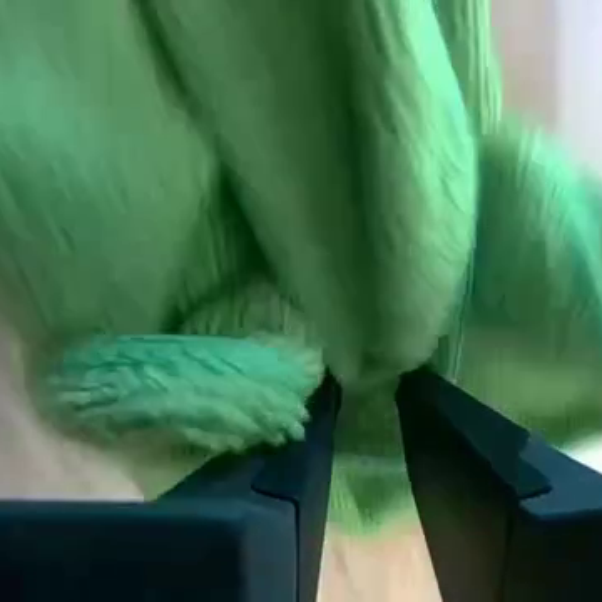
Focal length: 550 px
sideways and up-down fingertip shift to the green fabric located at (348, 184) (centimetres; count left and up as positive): 1, 4
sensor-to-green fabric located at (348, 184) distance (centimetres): 9
